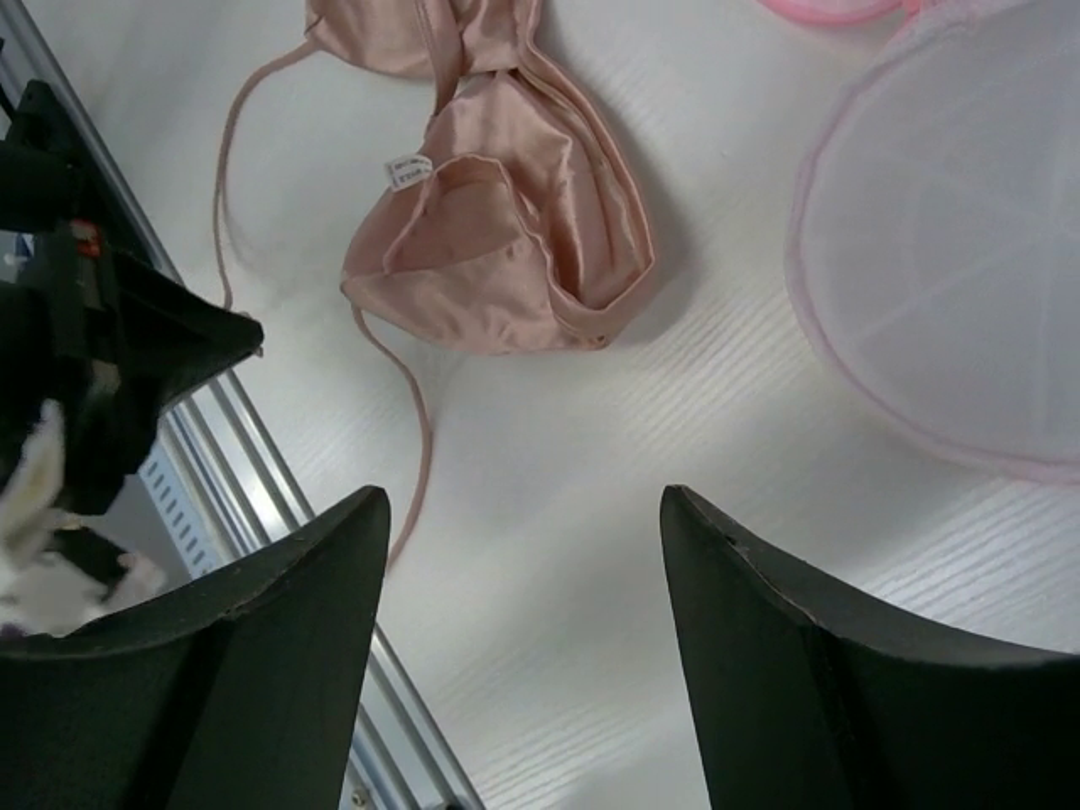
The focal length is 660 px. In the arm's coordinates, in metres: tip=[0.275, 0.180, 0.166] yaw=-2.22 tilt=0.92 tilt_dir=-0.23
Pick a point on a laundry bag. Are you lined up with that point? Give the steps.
Laundry bag: at (935, 232)
Spot straight below the gripper: (696, 438)
Error right in the image ≈ 0.086 m
Error up in the image ≈ 0.079 m
Image right, in the arm's axes = (cos(yaw), sin(yaw)) = (cos(-2.22), sin(-2.22)) = (-0.605, -0.797)
Image up, in the arm's axes = (-sin(yaw), cos(yaw)) = (0.797, -0.605)
Move = error right · image right + error up · image up = 0.086 · (-0.605, -0.797) + 0.079 · (0.797, -0.605) = (0.011, -0.116) m
Target = tip + move = (0.275, 0.180) + (0.011, -0.116) = (0.286, 0.064) m
Length of the move = √(0.011² + (-0.116)²) = 0.117 m
Lined up (within 0.02 m)? 0.117 ≥ 0.02, so no
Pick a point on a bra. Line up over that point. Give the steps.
Bra: at (503, 243)
Spot straight below the gripper: (696, 438)
Error right in the image ≈ -0.089 m
Error up in the image ≈ 0.088 m
Image right, in the arm's axes = (cos(yaw), sin(yaw)) = (cos(-2.22), sin(-2.22)) = (-0.605, -0.797)
Image up, in the arm's axes = (-sin(yaw), cos(yaw)) = (0.797, -0.605)
Move = error right · image right + error up · image up = -0.089 · (-0.605, -0.797) + 0.088 · (0.797, -0.605) = (0.124, 0.018) m
Target = tip + move = (0.275, 0.180) + (0.124, 0.018) = (0.399, 0.198) m
Length of the move = √(0.124² + 0.018²) = 0.125 m
Lined up to begin with (within 0.02 m)? 0.125 ≥ 0.02, so no
